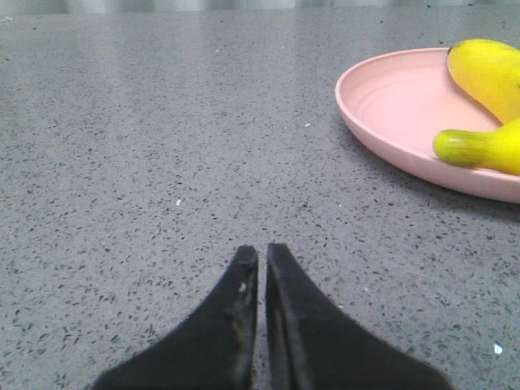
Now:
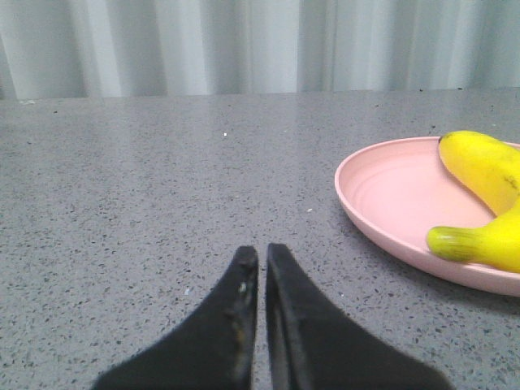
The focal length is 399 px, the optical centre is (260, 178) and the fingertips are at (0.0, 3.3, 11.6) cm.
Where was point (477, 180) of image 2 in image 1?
[487, 90]
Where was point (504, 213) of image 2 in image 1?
[512, 120]
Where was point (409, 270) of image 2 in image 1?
[410, 180]
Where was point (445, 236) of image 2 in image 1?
[454, 138]
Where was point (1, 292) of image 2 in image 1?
out of view
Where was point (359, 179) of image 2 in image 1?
[362, 92]
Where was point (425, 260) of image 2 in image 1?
[429, 168]
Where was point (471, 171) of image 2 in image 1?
[481, 81]
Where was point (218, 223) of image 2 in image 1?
[211, 137]
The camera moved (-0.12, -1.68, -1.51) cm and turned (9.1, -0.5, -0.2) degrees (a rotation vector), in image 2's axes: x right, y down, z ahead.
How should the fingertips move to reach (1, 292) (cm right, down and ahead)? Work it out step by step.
Same point in image 1: out of view, so can't triangulate
Estimated depth ≈ 23.2 cm
Right of the camera ≈ -14.9 cm
Down from the camera ≈ 6.5 cm
From the fingertips = (right, down, depth) - fingertips = (-14.9, 6.5, 23.2) - (0.0, 3.3, 11.6) = (-14.9, 3.2, 11.6) cm
Would closing now pinch that exact spot? no
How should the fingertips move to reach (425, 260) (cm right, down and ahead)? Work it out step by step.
Same point in image 1: (429, 168)
Lens distortion: small
Without the rotation = (429, 168) rotated by (-9.1, 0.5, 0.2) degrees = (435, 232)
Shift in y = 232 - 260 = -28 px
Pixels from centre = 232 - 178 = 54 px
Depth = (focal length * move down - pixels from centre * move ahead) / shift = (399 * (-1.68) - 54 * (-1.51)) / (-28) = (-670.32 - (-81.54)) / (-28) = -588.78 / (-28) = 21.0 cm
Right of the camera = (x - centre x) * depth / focal length = (425 - 260) * 21.0 / 399 = 8.7 cm
Down from the camera = (y - centre y) * depth / focal length = (260 - 178) * 21.0 / 399 = 4.3 cm
From the fingertips = (right, down, depth) - fingertips = (8.7, 4.3, 21.0) - (0.0, 3.3, 11.6) = (8.7, 1.0, 9.4) cm
Would closing now pinch that exact spot? no
